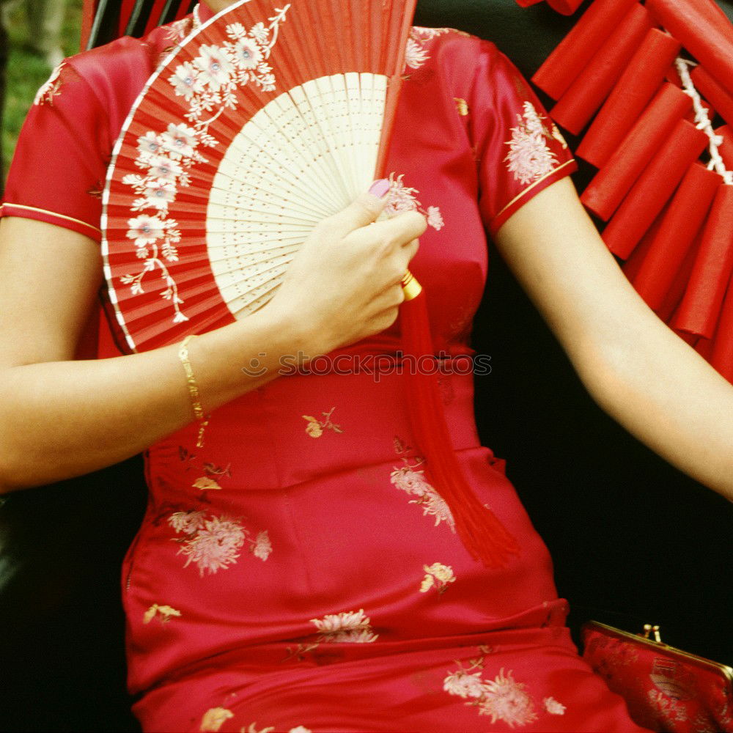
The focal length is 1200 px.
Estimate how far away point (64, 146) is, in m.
0.866
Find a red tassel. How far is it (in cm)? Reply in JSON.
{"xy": [442, 450], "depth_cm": 89.9}
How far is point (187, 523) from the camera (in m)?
0.890
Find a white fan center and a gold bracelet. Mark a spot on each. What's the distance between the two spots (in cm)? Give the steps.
White fan center: at (289, 181), depth ≈ 82.7 cm
Gold bracelet: at (193, 391), depth ≈ 81.6 cm
Difference across the image ≈ 15.9 cm
Depth difference = 82.7 − 81.6 = 1.1 cm
Distance = √(difference across the image² + depth difference²) = √(15.9² + 1.1²) = 15.9 cm
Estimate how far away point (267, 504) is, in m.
0.878
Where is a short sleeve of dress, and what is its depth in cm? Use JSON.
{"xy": [512, 140], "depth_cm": 92.7}
